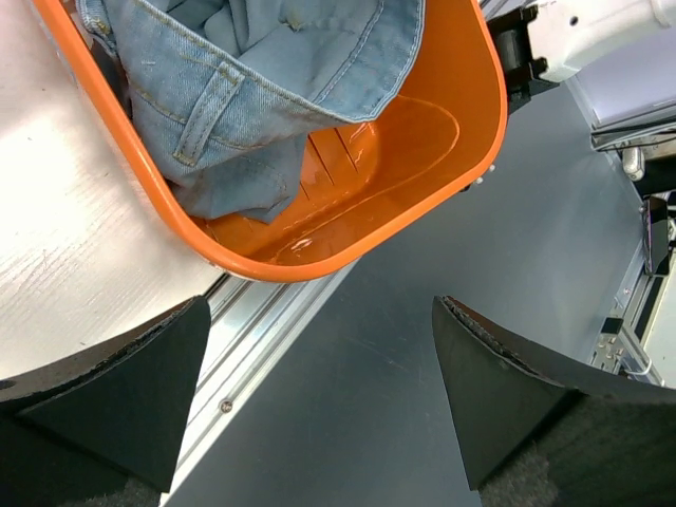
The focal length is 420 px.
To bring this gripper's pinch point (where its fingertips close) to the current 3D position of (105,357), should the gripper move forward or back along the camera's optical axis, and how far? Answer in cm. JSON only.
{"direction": "back", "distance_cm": 5.9}

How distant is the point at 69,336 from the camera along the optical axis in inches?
12.23

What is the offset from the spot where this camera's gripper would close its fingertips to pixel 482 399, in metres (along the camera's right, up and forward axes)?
(0.041, -0.018, -0.047)

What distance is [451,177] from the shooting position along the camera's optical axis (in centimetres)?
30.1

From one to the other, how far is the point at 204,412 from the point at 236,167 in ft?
0.691

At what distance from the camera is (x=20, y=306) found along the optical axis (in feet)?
0.974

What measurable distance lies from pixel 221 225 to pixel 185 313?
0.754 feet

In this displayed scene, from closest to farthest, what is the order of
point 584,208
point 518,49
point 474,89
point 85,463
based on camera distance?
point 85,463
point 474,89
point 518,49
point 584,208

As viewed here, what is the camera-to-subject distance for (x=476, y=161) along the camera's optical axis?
0.310 meters

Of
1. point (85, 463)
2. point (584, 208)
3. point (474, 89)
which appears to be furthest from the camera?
point (584, 208)

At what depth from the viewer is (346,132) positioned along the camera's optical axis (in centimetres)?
42.1

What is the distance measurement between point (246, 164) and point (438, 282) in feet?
0.947

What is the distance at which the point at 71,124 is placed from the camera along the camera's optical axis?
1.043 feet

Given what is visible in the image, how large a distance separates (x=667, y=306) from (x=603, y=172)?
2.202 metres

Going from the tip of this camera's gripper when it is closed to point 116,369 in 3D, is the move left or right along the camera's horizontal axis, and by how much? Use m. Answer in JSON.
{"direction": "left", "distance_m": 0.042}

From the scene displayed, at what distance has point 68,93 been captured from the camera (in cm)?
31.8

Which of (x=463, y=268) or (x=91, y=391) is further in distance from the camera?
(x=463, y=268)

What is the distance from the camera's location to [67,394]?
0.235 feet

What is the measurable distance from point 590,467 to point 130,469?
9.2 cm

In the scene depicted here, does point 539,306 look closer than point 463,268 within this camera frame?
No

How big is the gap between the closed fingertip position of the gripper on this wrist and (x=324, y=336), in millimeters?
280

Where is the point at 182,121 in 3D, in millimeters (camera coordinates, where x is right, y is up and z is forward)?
(-77, 68, 207)

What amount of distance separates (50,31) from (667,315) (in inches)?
115.92

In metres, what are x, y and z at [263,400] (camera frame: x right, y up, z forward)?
(-0.067, -0.133, 0.386)

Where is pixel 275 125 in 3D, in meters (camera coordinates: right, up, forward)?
(-0.033, 0.072, 0.224)

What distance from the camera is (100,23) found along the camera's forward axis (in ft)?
0.635

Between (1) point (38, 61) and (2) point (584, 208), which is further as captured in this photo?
(2) point (584, 208)
